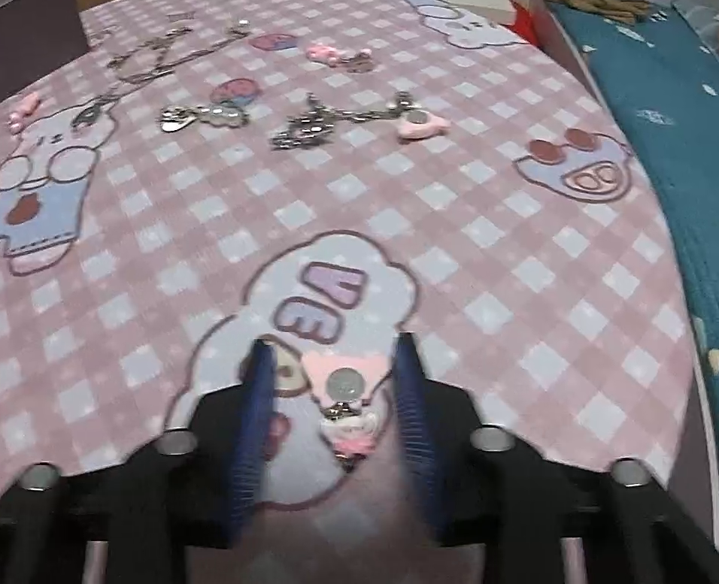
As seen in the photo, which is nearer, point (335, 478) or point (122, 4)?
point (335, 478)

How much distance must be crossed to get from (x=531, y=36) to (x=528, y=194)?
4.149 feet

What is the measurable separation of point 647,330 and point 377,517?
4.11 inches

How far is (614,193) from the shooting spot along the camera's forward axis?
17.5 centimetres

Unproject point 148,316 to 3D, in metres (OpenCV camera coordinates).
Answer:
(-0.068, 0.009, 0.140)

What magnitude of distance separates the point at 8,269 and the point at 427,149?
0.18 m

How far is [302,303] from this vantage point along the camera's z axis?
144 mm

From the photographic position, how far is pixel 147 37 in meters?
0.28

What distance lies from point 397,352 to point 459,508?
0.06 m

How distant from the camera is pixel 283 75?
0.756 ft

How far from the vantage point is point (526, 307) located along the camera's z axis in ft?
0.47

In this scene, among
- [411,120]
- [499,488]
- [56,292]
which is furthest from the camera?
[411,120]

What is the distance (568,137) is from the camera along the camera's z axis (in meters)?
0.20

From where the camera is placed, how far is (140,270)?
0.494ft

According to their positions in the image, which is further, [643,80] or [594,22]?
[594,22]

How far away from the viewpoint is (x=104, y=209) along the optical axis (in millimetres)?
170

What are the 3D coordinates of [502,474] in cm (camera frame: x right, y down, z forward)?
(2.4, 3.1, 7.2)

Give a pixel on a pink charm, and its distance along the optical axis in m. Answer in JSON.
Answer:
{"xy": [346, 398], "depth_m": 0.125}
